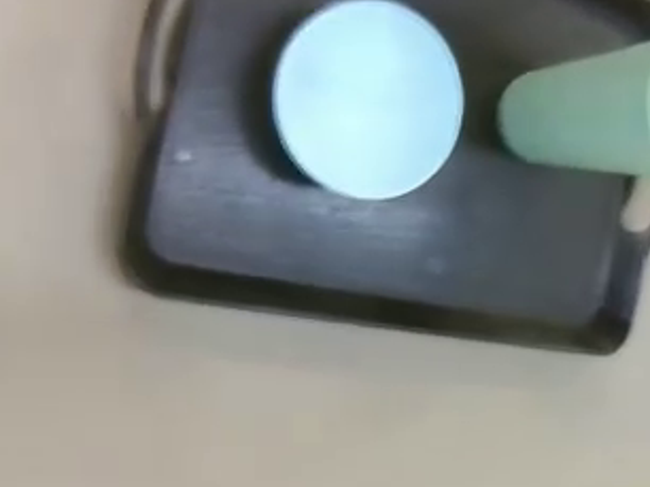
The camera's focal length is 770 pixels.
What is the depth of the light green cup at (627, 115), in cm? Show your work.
Physical size ~ 7.3 cm
Opposite edges: (627, 47), (627, 173)
Size in the image = 173 - 47 = 126 px
Depth = focal length * physical size / size in the image = 770 * 7.3 / 126 = 44.6 cm
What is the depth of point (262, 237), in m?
0.475
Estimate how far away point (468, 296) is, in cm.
57.2
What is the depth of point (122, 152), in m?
0.413
